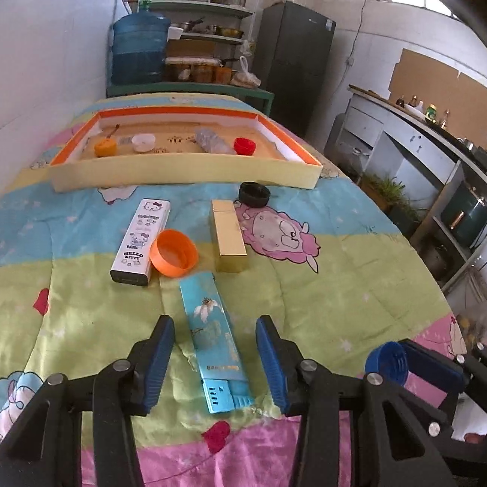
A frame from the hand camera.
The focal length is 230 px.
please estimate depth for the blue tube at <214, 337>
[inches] 4.5 inches.
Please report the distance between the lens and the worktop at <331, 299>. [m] 0.153 metres.
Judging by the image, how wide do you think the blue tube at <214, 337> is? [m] 0.021 metres.
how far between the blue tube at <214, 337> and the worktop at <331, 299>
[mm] 94 millimetres.
